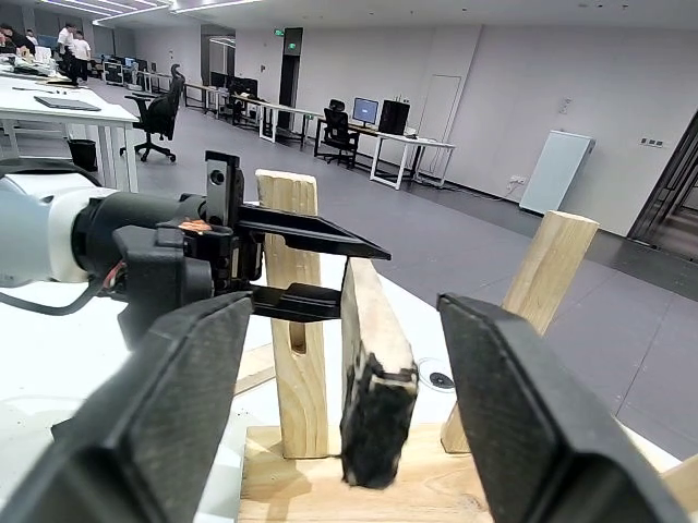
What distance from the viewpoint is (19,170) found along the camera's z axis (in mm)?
158

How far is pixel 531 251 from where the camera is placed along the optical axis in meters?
0.226

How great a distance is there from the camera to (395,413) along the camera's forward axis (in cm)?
6.9

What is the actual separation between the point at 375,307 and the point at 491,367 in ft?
0.120

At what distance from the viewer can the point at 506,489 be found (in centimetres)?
6.4

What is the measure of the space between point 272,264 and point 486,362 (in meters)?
0.142

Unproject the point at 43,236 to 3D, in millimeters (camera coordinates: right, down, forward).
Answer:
(-143, -20, 154)

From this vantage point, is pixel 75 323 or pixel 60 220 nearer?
pixel 60 220

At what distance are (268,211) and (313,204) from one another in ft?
0.106

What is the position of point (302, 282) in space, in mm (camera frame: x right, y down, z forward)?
(-27, 2, 197)

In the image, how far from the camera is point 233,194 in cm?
15.7

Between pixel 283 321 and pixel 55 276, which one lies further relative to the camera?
pixel 283 321

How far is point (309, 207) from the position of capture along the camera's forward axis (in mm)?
191

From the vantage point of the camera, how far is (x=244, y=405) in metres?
0.319

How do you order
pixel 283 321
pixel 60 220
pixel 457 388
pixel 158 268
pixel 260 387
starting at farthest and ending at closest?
pixel 260 387 → pixel 283 321 → pixel 60 220 → pixel 158 268 → pixel 457 388

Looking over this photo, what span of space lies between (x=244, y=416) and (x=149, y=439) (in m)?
0.285

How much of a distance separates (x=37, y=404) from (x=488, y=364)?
37.4 cm

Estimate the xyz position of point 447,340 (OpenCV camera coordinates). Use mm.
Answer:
(29, 17, 95)

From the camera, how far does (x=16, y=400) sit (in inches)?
11.04

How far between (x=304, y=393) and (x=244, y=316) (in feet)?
0.532

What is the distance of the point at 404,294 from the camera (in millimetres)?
586

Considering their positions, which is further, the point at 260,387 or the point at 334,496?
the point at 260,387

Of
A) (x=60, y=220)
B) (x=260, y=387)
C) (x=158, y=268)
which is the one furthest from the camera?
(x=260, y=387)
